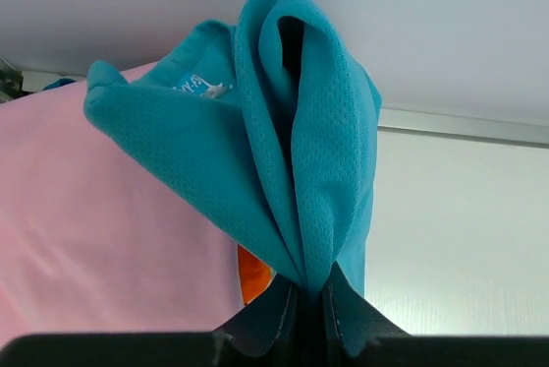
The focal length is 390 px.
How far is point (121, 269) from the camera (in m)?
0.287
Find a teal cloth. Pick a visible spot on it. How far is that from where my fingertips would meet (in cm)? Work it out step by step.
Where the fingertips would meet: at (312, 263), depth ≈ 14.9 cm
Teal cloth: at (265, 144), depth ≈ 11.3 cm
Forward = object depth - fingertip depth = 11.3 - 14.9 = -3.6 cm
Right of the fingertips ≈ -1.3 cm
Down from the fingertips ≈ -3.9 cm
Straight-line distance = sqrt(forward^2 + right^2 + down^2) = sqrt((-3.6)^2 + (-1.3)^2 + (-3.9)^2) = 5.5 cm
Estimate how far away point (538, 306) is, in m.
0.422
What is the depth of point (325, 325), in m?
0.082
